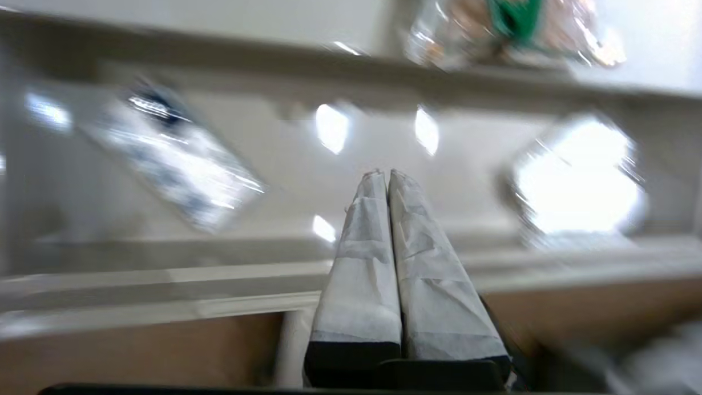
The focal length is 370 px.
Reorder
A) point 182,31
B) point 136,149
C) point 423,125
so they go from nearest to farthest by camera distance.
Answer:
1. point 182,31
2. point 136,149
3. point 423,125

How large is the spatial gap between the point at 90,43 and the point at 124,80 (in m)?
0.053

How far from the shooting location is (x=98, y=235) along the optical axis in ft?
1.588

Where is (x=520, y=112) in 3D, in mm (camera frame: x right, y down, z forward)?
(325, -162, 709)

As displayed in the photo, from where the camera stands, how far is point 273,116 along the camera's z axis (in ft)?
1.792

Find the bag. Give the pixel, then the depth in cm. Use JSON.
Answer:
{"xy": [513, 26], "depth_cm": 33.4}

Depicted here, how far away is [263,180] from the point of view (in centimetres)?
55.3

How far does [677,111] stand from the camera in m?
0.675

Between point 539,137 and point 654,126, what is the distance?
23.1 cm

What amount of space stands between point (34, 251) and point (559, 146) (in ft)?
2.791

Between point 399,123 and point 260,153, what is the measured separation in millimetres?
235

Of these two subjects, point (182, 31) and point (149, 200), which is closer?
point (182, 31)

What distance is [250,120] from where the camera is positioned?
1.755ft

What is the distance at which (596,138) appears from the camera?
72.2 cm

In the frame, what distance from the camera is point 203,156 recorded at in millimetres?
487

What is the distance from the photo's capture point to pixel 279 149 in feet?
1.823

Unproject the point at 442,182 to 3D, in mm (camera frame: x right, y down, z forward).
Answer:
(163, -25, 663)

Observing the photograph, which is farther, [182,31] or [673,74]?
[673,74]
